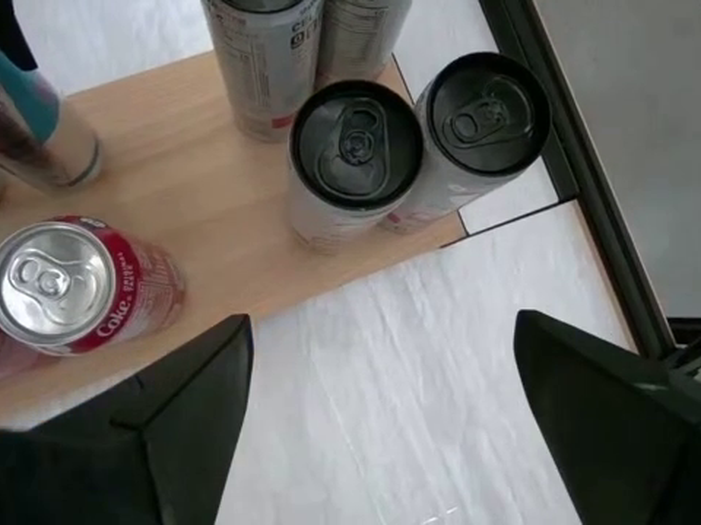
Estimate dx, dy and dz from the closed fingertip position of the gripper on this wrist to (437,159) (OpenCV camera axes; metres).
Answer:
(0.028, -0.061, 0.087)

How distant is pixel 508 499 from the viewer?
0.377 m

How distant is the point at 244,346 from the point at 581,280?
382 mm

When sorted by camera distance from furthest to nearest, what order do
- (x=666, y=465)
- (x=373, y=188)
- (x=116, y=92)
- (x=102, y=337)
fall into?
1. (x=116, y=92)
2. (x=102, y=337)
3. (x=373, y=188)
4. (x=666, y=465)

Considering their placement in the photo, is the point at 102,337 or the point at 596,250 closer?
the point at 102,337

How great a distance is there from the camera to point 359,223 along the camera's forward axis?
0.202 meters

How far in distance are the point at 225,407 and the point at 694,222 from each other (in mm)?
1605

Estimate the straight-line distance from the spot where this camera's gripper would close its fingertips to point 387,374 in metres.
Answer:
0.278

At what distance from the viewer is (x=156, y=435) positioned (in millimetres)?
60

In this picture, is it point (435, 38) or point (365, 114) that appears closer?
point (365, 114)

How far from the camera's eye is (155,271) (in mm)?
245

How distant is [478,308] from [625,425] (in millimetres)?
326

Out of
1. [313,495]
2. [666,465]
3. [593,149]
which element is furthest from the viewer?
[593,149]

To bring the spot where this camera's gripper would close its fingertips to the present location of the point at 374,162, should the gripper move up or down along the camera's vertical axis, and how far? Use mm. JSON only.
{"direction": "up", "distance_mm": 58}

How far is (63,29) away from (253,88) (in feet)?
0.775

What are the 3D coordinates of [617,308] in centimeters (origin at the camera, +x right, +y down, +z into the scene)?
(22.8, 3.9, 40.8)

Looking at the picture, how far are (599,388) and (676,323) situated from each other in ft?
1.379

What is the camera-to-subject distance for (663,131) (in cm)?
135.5

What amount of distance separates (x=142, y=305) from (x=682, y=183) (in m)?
1.551

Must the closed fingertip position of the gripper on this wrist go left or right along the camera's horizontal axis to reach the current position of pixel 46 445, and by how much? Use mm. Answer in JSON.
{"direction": "left", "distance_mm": 35}

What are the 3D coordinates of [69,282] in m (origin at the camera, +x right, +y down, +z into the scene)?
(-0.120, 0.008, 0.198)

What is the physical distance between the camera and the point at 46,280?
0.197 metres

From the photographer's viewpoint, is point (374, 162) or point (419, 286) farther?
point (419, 286)

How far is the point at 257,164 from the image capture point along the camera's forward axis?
33.6 centimetres

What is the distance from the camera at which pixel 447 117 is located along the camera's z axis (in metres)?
0.193

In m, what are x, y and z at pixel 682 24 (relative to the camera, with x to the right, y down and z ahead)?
(0.982, -0.705, 1.406)

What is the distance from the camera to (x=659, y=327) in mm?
399
